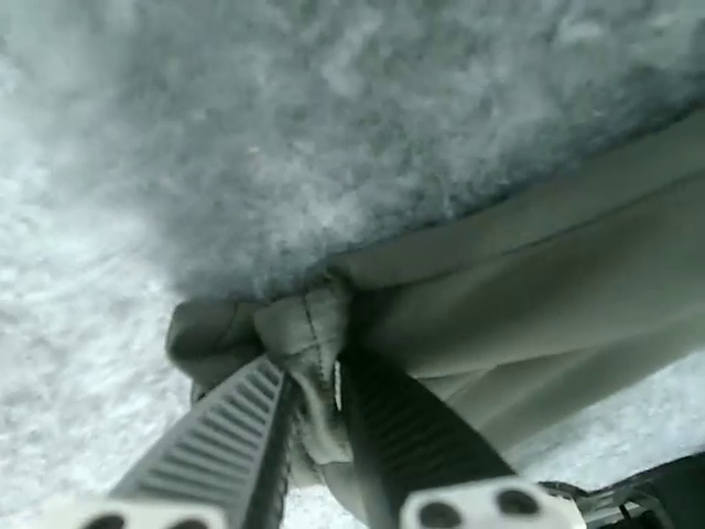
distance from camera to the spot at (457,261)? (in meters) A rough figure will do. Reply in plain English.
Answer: In camera coordinates, the spot at (457,261) has a depth of 0.11 m.
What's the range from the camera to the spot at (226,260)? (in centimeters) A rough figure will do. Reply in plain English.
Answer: The camera is separated from the spot at (226,260) by 10 cm.
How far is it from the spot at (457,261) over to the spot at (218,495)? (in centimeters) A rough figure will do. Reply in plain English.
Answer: A string stretched from the spot at (457,261) to the spot at (218,495) would measure 6 cm.
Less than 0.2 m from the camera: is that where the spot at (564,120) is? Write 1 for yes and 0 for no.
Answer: 1
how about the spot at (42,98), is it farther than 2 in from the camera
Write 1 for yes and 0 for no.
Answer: 1
